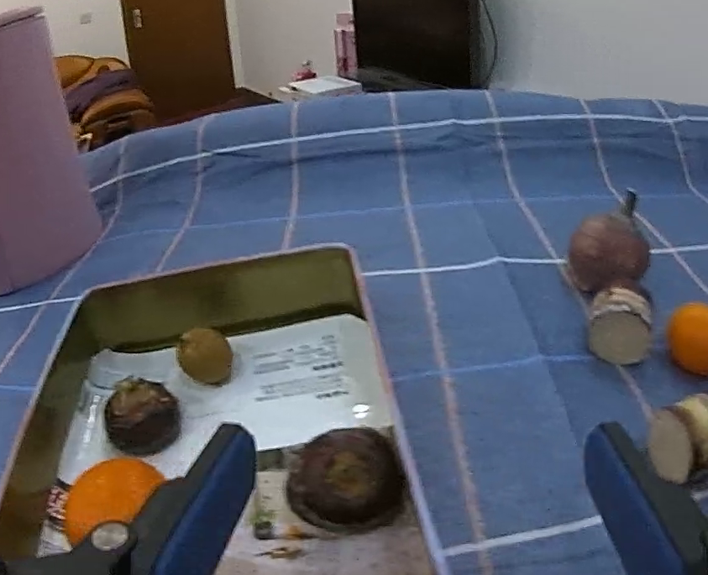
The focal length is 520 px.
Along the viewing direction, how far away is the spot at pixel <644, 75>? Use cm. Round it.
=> 112 centimetres
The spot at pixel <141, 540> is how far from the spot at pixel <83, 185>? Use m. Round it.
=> 0.41 metres
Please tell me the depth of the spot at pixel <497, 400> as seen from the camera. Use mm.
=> 219 millimetres
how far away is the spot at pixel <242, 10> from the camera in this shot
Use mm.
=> 3767 millimetres
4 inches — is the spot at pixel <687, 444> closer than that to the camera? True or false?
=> false
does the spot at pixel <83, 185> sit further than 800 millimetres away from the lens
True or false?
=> false
